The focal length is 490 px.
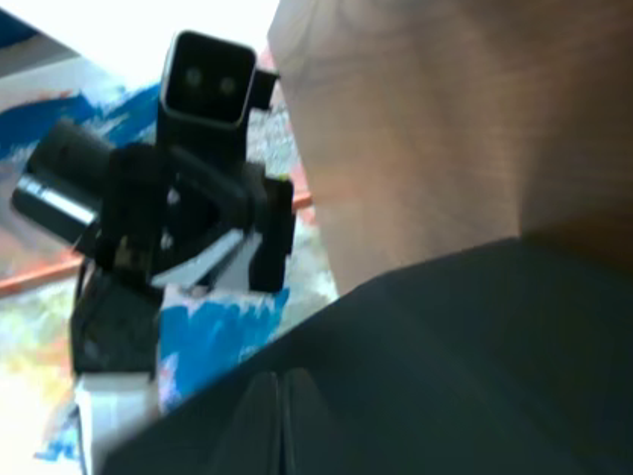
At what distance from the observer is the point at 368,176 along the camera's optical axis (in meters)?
0.534

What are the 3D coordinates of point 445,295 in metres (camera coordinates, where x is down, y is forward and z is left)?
(0.027, 0.241, -0.061)

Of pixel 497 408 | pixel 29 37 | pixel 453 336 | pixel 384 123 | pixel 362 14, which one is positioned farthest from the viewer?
pixel 29 37

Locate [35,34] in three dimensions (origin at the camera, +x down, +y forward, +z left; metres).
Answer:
(-0.466, 1.060, 0.644)

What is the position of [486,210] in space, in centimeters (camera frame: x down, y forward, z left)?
(-1.6, 30.1, -10.0)

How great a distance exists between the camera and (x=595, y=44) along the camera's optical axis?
0.183 metres

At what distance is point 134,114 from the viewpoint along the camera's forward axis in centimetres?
113.6

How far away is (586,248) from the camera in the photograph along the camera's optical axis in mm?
225

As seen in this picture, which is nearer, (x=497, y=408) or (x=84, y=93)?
(x=497, y=408)

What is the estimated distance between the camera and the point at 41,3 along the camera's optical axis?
1.835 feet

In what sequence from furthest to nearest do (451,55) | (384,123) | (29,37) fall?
(29,37) → (384,123) → (451,55)

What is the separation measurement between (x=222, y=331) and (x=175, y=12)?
84.6cm

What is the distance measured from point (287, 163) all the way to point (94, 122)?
0.476 m

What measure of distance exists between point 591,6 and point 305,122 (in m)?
0.631

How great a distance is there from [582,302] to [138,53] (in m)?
0.906

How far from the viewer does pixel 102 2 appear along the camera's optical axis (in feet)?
1.966

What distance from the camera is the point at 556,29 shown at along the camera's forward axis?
198 millimetres

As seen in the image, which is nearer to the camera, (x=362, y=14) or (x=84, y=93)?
(x=362, y=14)

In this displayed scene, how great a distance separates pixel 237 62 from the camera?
0.242 m

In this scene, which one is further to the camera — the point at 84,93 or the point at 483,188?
the point at 84,93

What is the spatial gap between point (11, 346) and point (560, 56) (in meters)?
1.373

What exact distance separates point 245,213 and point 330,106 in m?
0.436

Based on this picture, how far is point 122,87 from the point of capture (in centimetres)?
111.9
